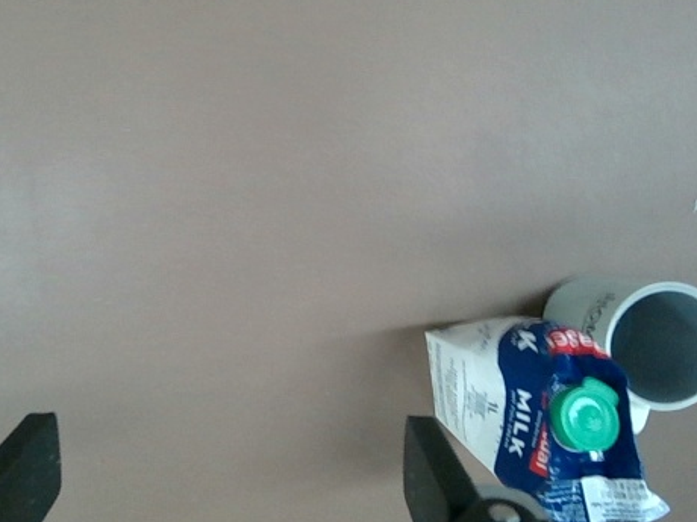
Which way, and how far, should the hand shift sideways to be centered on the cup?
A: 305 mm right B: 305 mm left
A
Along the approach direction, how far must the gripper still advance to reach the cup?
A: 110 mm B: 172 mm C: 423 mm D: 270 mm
D
